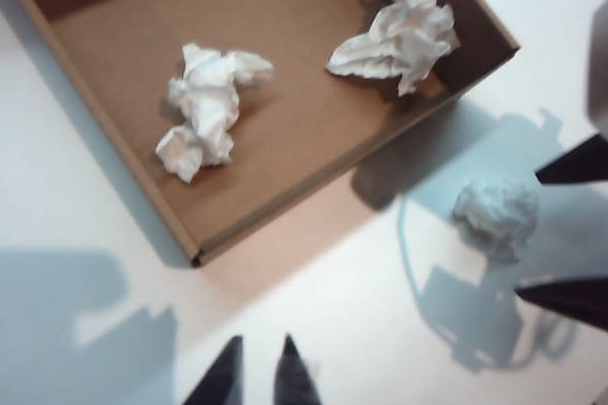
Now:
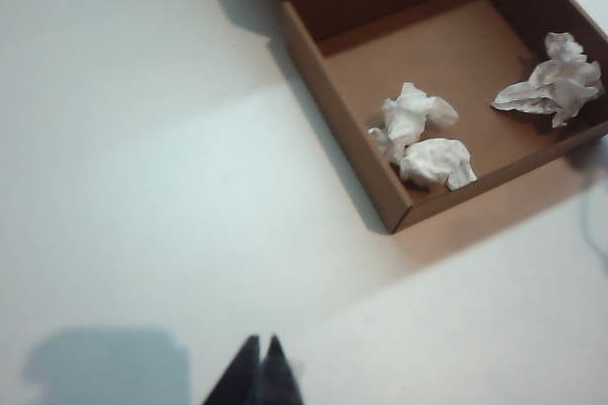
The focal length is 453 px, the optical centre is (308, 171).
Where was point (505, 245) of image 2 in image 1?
[348, 255]
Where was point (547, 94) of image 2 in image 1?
[392, 50]
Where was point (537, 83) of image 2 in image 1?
[379, 36]
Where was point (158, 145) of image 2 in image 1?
out of view
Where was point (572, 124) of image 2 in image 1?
[421, 89]
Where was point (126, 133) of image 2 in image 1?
out of view
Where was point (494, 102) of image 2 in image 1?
[329, 64]
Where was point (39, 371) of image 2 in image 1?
out of view
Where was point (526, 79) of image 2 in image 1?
[366, 31]
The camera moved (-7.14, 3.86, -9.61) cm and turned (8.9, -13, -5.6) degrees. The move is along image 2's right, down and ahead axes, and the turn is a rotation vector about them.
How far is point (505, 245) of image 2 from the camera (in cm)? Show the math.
Same point in image 1: (348, 255)
Lens distortion: small
With the camera's turn undone = (348, 255) rotated by (-8.9, 13, 5.6) degrees = (447, 346)
Disparity in y = 346 - 245 = 101 px
Pixels from centre = 346 - 171 = 175 px
Depth = (focal length × move down - pixels from centre × move ahead) / disparity = (453 × 3.86 - 175 × (-9.61)) / 101 = (1748.58 - (-1681.75)) / 101 = 3430.33 / 101 = 34.0 cm
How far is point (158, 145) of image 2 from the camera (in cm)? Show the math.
Same point in image 1: out of view, so can't triangulate
Depth by eye ≈ 35.9 cm
